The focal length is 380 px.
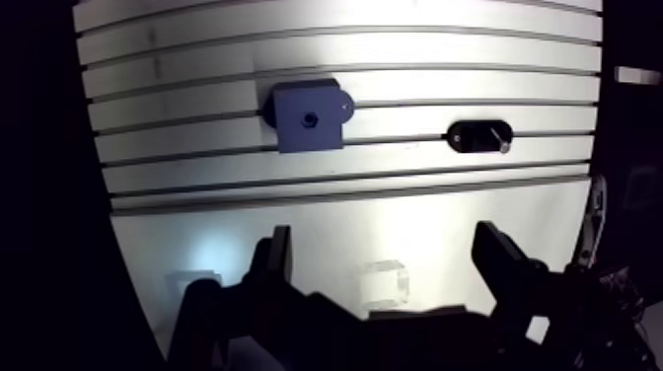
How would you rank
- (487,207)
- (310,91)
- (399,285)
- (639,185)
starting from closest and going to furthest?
(310,91)
(487,207)
(399,285)
(639,185)

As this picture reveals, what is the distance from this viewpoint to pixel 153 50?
44.7cm

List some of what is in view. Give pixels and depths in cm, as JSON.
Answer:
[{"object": "black cradle", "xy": [464, 134], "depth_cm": 49.0}, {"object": "blue block", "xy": [308, 116], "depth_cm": 43.0}]

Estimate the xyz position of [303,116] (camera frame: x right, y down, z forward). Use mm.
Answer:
(-15, -81, 421)

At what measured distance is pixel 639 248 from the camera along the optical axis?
1805 millimetres

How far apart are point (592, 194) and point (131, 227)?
2.534ft

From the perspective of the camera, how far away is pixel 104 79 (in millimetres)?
455

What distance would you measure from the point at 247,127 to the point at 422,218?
0.282 m

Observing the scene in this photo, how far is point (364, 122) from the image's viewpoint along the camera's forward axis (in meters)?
0.496

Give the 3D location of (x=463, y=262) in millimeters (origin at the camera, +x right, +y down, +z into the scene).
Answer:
(238, 120, 579)

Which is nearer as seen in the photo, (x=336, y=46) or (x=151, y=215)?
(x=336, y=46)

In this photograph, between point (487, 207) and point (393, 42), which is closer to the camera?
point (393, 42)

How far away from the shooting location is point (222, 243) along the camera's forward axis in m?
0.546

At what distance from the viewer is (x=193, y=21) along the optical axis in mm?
434

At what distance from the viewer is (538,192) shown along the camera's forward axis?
1.749ft

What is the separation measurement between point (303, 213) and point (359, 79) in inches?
7.84

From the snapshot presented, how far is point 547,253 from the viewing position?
1.905ft

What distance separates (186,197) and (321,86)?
26.0 centimetres
